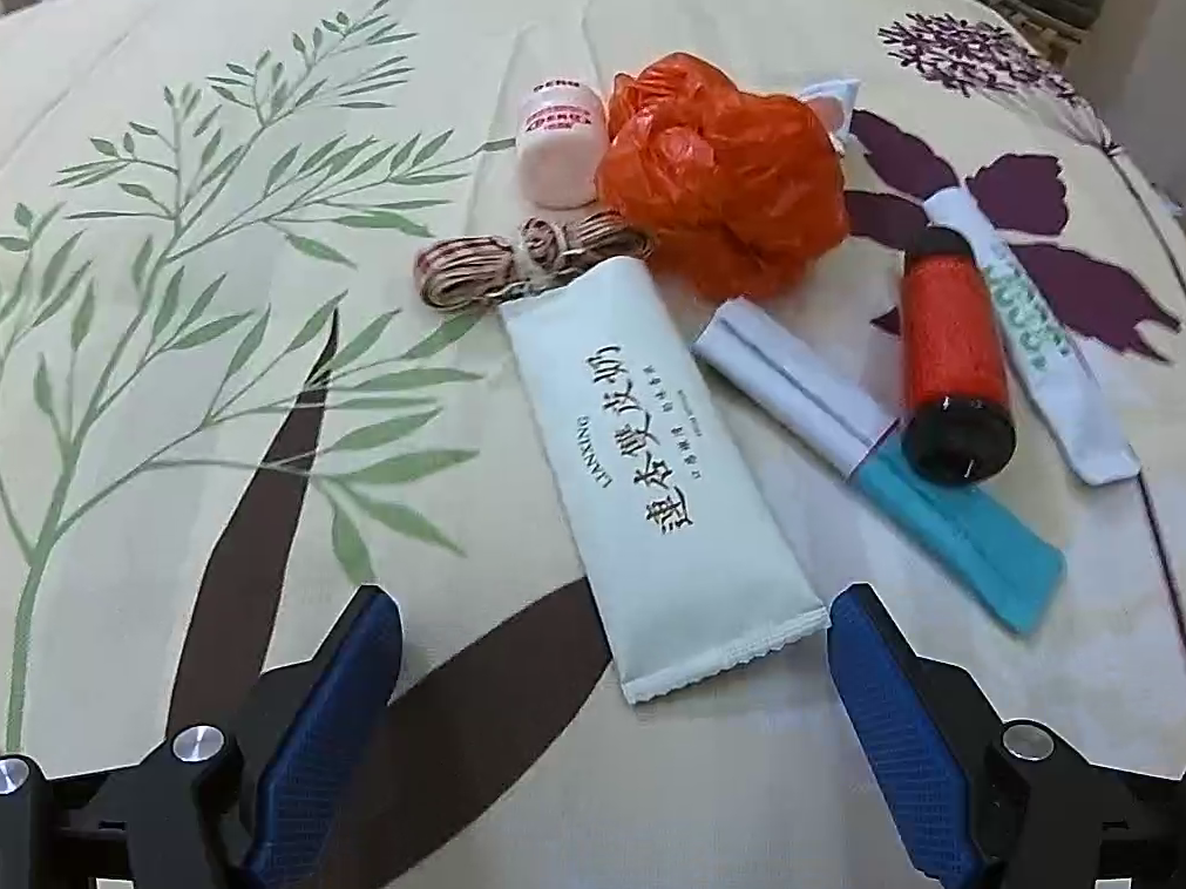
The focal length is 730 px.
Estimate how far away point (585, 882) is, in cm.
9.6
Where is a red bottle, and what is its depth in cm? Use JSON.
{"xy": [954, 354], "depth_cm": 13.2}
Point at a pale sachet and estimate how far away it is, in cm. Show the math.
Position in the image: (662, 479)
Edge pixels: (565, 514), (730, 439)
Span in pixels = √((730 − 565)² + (514 − 439)²) = 181 px
Physical span ≈ 3.3 cm
Distance = focal length × physical span / span in pixels = 730 × 3.3 / 181 = 13.3 cm
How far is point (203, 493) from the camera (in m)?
0.130
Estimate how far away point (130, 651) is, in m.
0.108
